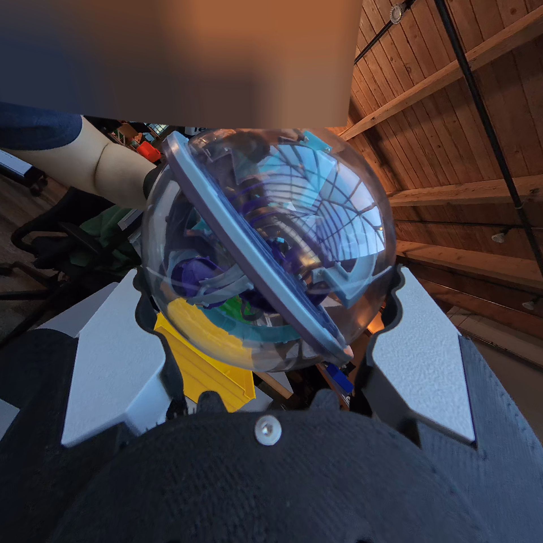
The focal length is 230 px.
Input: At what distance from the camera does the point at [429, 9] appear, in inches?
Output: 72.5 inches.
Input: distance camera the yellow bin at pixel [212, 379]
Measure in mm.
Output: 516 millimetres.
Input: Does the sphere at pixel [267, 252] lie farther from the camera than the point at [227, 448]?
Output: Yes.
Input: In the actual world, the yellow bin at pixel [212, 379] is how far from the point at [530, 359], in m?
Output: 5.324 metres.
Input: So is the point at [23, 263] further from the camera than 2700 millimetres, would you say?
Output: No.
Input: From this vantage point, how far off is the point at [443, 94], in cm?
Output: 221.1 centimetres.
